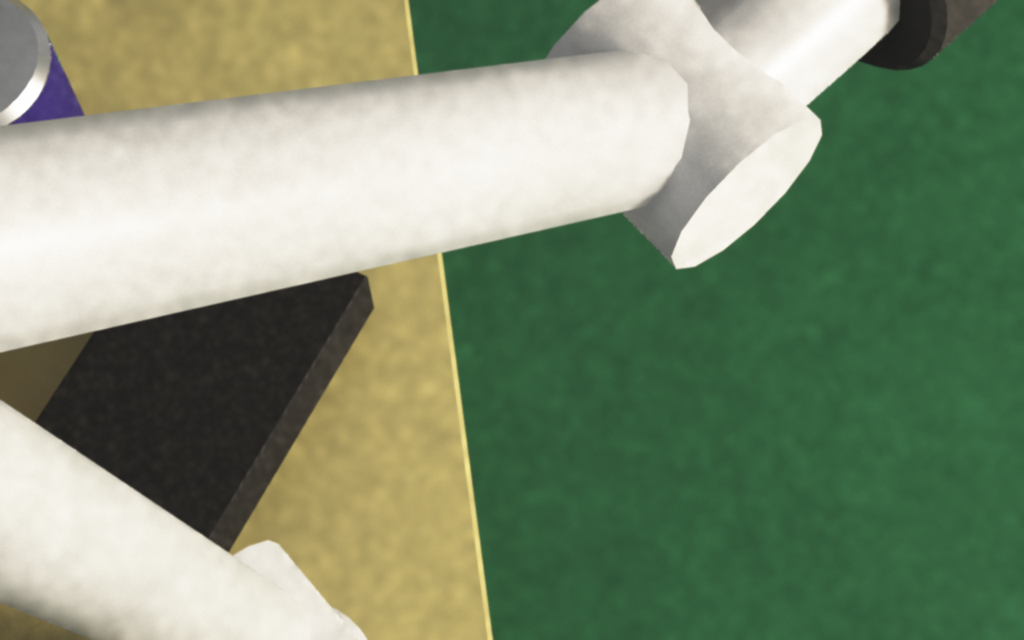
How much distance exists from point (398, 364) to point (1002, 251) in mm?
828

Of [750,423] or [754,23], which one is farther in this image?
[750,423]

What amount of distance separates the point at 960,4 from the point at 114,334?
17.04 inches

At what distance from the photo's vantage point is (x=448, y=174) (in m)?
0.412

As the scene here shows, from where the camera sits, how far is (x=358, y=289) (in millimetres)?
822

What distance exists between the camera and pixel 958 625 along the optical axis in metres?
1.418

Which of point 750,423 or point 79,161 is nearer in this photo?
point 79,161

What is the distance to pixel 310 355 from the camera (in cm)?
81.0

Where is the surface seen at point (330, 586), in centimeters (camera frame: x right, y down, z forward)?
(-7.8, 11.5, 80.8)

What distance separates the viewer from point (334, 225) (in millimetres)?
388

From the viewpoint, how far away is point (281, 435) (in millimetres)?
809

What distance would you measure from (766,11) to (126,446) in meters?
0.400

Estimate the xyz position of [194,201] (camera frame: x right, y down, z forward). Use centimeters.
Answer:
(-6.1, -2.3, 35.9)

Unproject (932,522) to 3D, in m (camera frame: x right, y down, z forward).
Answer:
(0.325, 0.157, 1.449)

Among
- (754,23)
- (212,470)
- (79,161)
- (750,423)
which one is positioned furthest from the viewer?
(750,423)

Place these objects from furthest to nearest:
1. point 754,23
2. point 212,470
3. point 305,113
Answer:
point 212,470 → point 754,23 → point 305,113

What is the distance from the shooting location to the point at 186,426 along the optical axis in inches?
31.43

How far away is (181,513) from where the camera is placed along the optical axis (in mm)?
783

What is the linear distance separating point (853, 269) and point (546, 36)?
1.095 feet

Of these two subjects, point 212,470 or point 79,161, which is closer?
point 79,161

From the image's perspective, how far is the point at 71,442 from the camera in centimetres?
79.6

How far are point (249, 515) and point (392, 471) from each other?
0.214ft

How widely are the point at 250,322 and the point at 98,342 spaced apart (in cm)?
6.6
